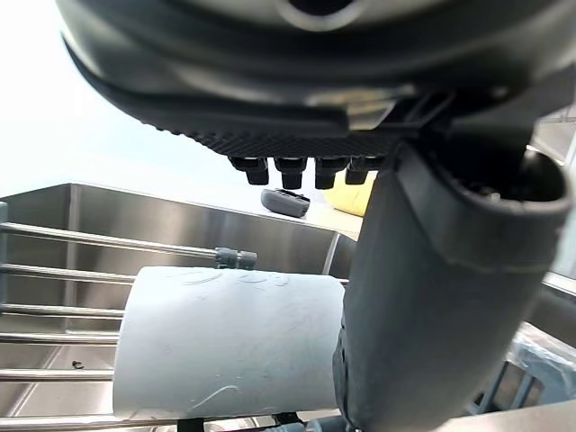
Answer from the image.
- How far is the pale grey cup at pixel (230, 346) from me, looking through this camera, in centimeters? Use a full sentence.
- The distance between the lens and the pale grey cup at pixel (230, 346) is 13.1cm.
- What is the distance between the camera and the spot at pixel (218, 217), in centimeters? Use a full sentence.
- The estimated depth of the spot at pixel (218, 217) from the camera is 39.0cm.
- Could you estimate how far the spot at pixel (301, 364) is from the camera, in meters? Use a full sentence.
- The spot at pixel (301, 364) appears at a camera distance of 0.136m.
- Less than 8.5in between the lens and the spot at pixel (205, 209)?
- nope
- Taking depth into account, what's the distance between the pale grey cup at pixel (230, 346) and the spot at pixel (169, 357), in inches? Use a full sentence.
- The estimated distance from the spot at pixel (169, 357) to the pale grey cup at pixel (230, 346) is 1.1in.
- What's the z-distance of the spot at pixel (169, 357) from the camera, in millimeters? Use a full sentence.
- The camera is separated from the spot at pixel (169, 357) by 123mm.
